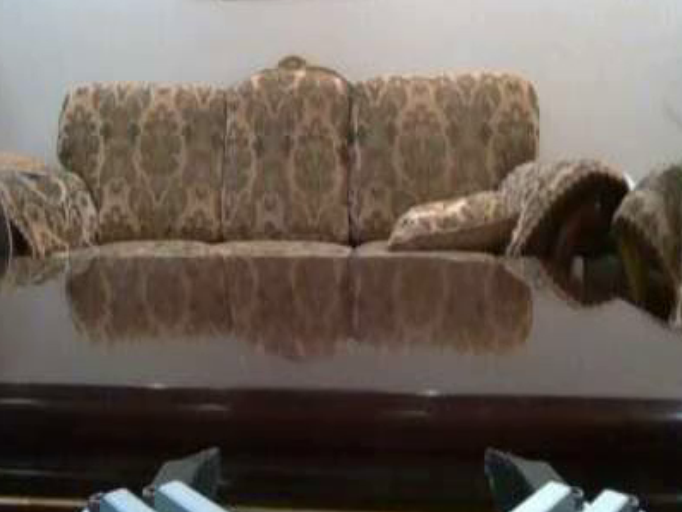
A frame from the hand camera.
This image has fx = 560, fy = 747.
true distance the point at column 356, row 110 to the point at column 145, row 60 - 1.06 metres
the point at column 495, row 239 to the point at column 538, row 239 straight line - 0.16 metres
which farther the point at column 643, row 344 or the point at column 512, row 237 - The point at column 512, row 237
